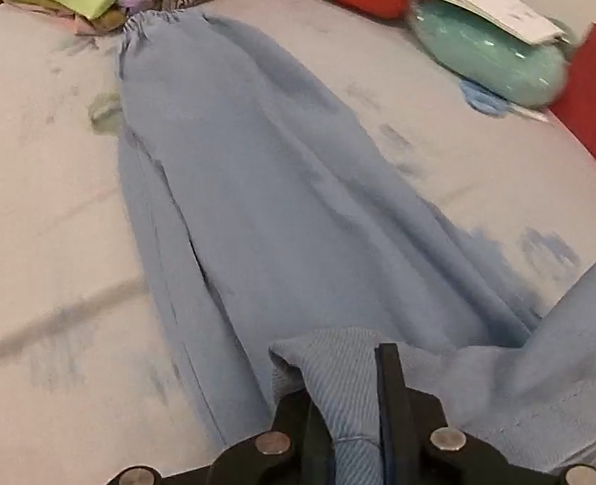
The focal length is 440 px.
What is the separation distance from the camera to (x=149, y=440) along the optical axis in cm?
22.0

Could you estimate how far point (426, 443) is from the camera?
79 millimetres

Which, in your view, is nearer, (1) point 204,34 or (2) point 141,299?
(2) point 141,299

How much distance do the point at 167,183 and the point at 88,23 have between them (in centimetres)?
30.0

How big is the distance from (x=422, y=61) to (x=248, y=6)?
25.2 cm

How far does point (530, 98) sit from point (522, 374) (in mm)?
457

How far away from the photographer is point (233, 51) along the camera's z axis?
373mm

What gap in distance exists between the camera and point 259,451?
8.0cm

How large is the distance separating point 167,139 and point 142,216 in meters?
0.07

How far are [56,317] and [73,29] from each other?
392 mm

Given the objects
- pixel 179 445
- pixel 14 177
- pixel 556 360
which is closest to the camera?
pixel 556 360

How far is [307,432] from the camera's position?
8.9 cm

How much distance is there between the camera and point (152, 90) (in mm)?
353

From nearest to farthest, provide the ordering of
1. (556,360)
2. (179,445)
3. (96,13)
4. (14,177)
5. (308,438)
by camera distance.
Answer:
(308,438) < (556,360) < (179,445) < (14,177) < (96,13)

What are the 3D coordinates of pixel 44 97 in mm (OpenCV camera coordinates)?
(-258, -142, 372)

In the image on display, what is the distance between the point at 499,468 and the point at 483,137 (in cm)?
45.4

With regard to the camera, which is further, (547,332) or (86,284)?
(86,284)

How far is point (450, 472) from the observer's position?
70 millimetres

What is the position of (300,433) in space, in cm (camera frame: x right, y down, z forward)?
(0.0, 4.1, 8.9)

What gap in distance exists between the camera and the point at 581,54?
446mm

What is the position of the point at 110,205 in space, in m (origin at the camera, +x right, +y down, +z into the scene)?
(-0.141, -0.027, 0.309)

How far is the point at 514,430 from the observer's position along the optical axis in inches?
5.24

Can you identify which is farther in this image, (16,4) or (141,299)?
(16,4)
